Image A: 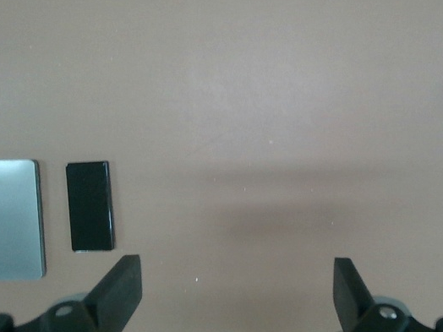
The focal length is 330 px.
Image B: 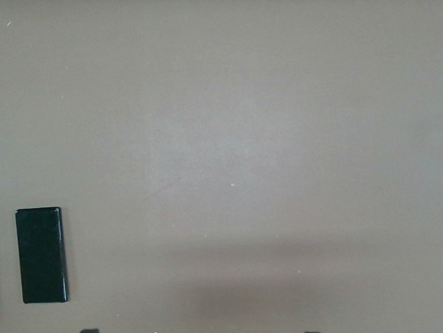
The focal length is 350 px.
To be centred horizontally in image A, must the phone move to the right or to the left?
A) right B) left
A
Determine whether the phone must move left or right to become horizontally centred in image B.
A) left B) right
B
